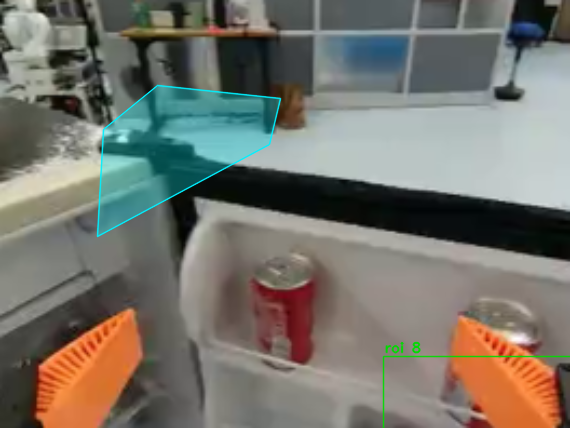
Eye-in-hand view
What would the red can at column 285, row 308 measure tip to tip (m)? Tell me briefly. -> Around 0.097 m long.
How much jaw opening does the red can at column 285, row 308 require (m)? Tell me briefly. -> 0.054 m or so.
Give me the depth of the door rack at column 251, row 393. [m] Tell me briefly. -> The door rack at column 251, row 393 sits about 0.444 m away.
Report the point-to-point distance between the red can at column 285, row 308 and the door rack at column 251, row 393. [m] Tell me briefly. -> Roughly 0.144 m.
